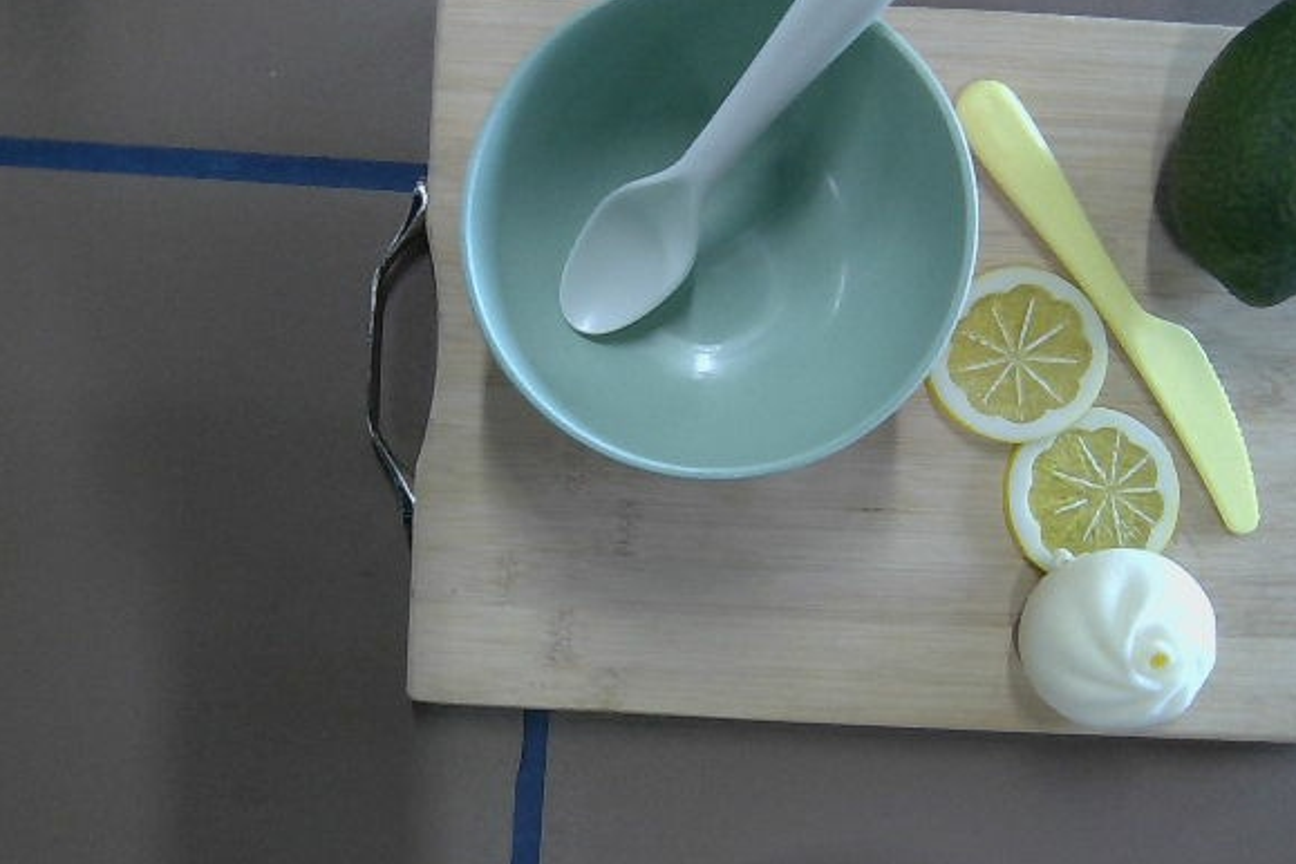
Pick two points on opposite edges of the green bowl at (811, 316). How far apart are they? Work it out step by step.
True size ≈ 13.5 cm
Edge pixels: (495, 103), (941, 348)
Apparent size = √((941 − 495)² + (348 − 103)²) = 509 px
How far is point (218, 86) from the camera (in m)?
0.353
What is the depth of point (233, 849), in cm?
36.0
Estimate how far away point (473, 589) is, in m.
0.348
